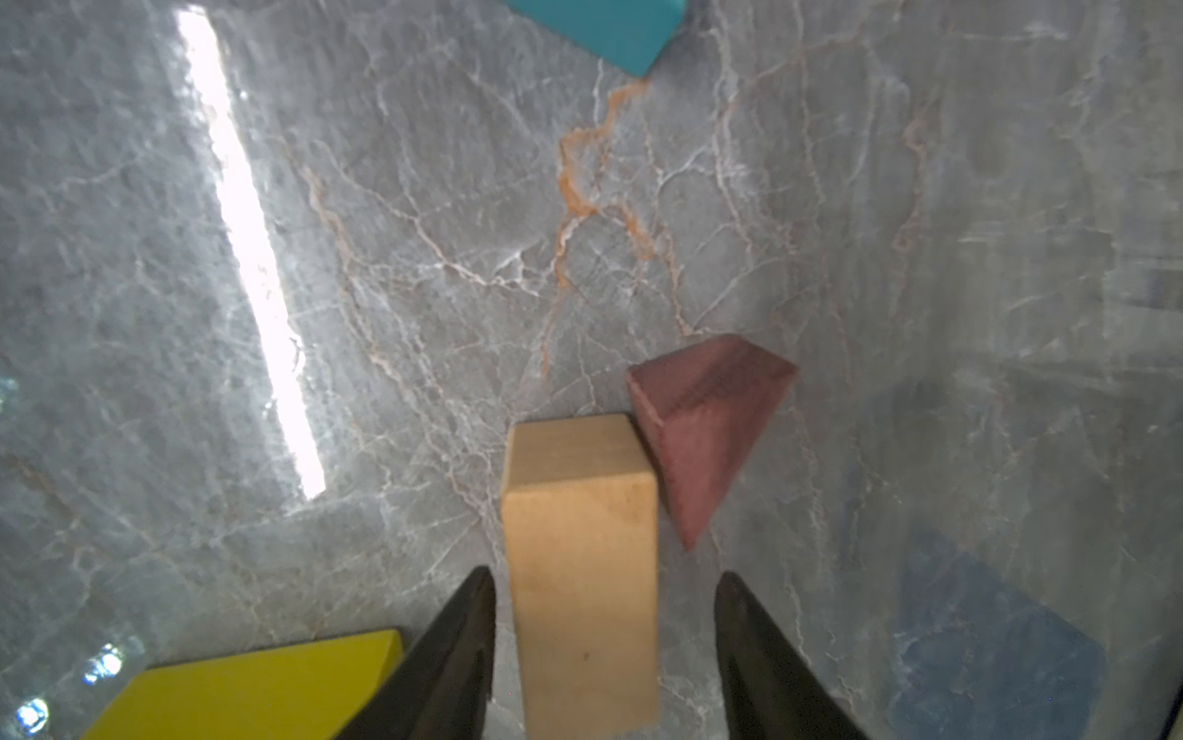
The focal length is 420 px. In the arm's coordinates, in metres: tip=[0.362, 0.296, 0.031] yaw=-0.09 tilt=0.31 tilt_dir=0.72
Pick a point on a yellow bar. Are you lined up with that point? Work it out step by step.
Yellow bar: at (255, 684)
Going straight down, the gripper lands at: (601, 597)
Error right in the picture ≈ -0.080 m
Error up in the picture ≈ -0.020 m
Picture right, in the arm's axes = (cos(yaw), sin(yaw)) = (cos(-0.09), sin(-0.09)) = (0.996, -0.090)
Picture up, in the arm's axes = (-sin(yaw), cos(yaw)) = (0.090, 0.996)
Move = error right × picture right + error up × picture up = -0.080 × (0.996, -0.090) + (-0.020) × (0.090, 0.996) = (-0.081, -0.013) m
New position = tip + move = (0.362, 0.296) + (-0.081, -0.013) = (0.281, 0.283) m
Distance to move = √((-0.081)² + (-0.013)²) = 0.082 m
Lined up (within 0.02 m)? 0.082 ≥ 0.02, so no
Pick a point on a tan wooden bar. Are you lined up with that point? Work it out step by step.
Tan wooden bar: at (580, 544)
Going straight down, the gripper lands at: (601, 597)
Error right in the picture ≈ -0.007 m
Error up in the picture ≈ 0.020 m
Picture right, in the arm's axes = (cos(yaw), sin(yaw)) = (cos(-0.09), sin(-0.09)) = (0.996, -0.090)
Picture up, in the arm's axes = (-sin(yaw), cos(yaw)) = (0.090, 0.996)
Move = error right × picture right + error up × picture up = -0.007 × (0.996, -0.090) + 0.020 × (0.090, 0.996) = (-0.005, 0.021) m
New position = tip + move = (0.362, 0.296) + (-0.005, 0.021) = (0.357, 0.317) m
Distance to move = √((-0.005)² + 0.021²) = 0.022 m
Lined up (within 0.02 m)? 0.022 ≥ 0.02, so no
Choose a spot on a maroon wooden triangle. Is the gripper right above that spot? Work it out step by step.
Maroon wooden triangle: at (703, 436)
Going straight down, the gripper lands at: (601, 597)
Error right in the picture ≈ 0.017 m
Error up in the picture ≈ 0.040 m
Picture right, in the arm's axes = (cos(yaw), sin(yaw)) = (cos(-0.09), sin(-0.09)) = (0.996, -0.090)
Picture up, in the arm's axes = (-sin(yaw), cos(yaw)) = (0.090, 0.996)
Move = error right × picture right + error up × picture up = 0.017 × (0.996, -0.090) + 0.040 × (0.090, 0.996) = (0.021, 0.038) m
New position = tip + move = (0.362, 0.296) + (0.021, 0.038) = (0.383, 0.334) m
Distance to move = √(0.021² + 0.038²) = 0.043 m
Lined up (within 0.02 m)? 0.043 ≥ 0.02, so no
